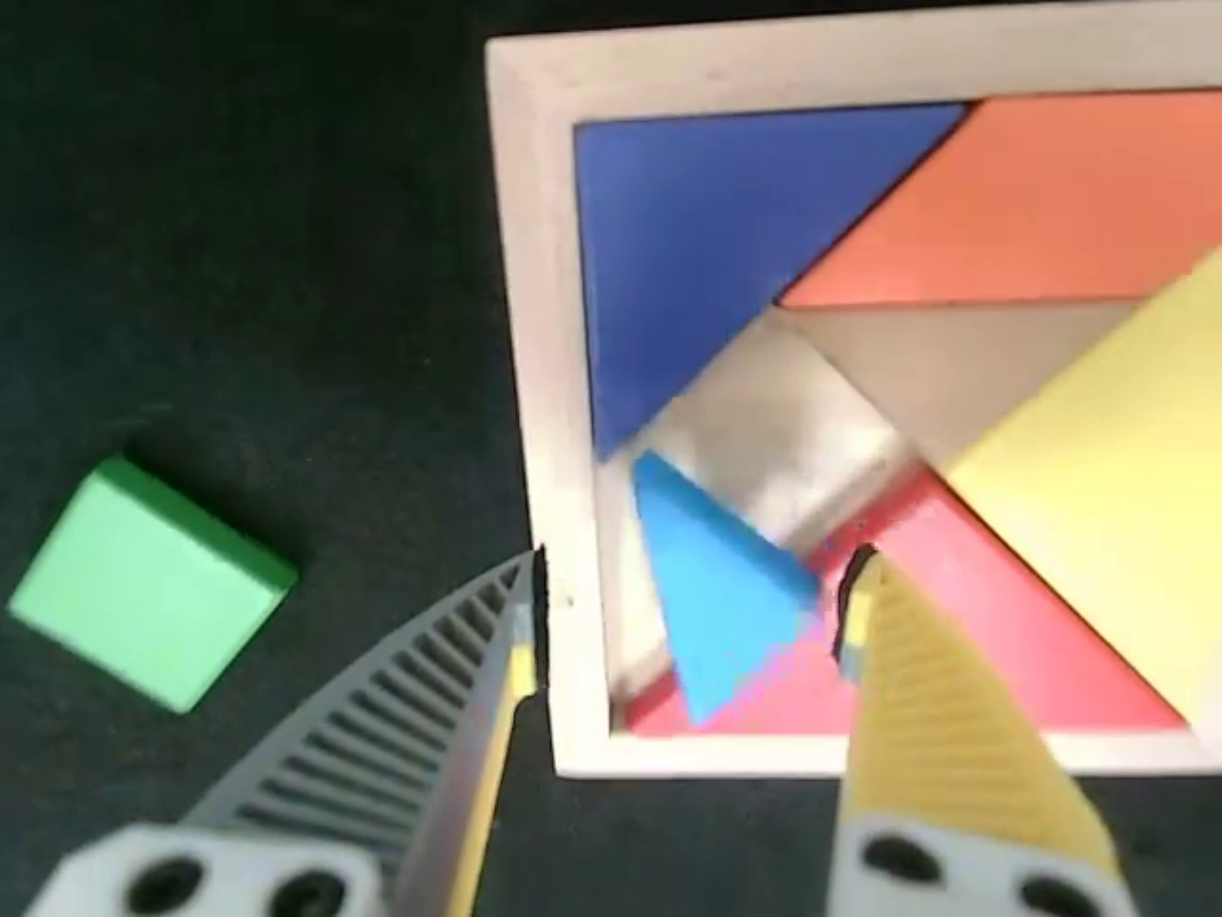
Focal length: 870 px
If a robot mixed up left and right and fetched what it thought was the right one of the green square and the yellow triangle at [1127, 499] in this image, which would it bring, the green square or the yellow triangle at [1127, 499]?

the green square

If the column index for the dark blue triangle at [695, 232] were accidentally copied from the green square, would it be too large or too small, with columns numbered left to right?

too small

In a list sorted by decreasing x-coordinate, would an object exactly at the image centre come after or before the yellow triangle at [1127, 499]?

after

